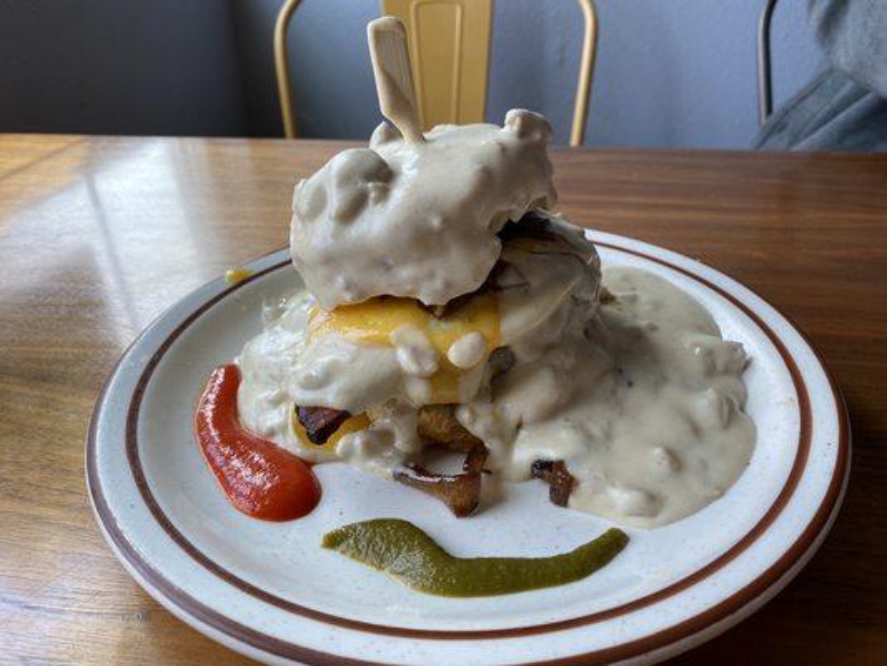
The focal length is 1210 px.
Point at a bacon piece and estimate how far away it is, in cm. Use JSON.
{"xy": [450, 483], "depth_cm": 39.8}
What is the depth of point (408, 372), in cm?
39.6
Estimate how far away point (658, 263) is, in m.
0.50
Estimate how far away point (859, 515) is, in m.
0.38
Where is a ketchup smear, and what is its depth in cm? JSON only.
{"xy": [250, 457], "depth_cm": 41.8}
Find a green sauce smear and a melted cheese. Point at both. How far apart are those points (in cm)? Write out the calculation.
Green sauce smear: pixel (465, 571), depth ≈ 37.3 cm
Melted cheese: pixel (421, 320), depth ≈ 40.1 cm
Difference across the image ≈ 7.9 cm
Depth difference = 40.1 - 37.3 = 2.8 cm
Straight-line distance = sqrt(difference across the image^2 + depth difference^2) = sqrt(7.9^2 + 2.8^2) = 8.4 cm
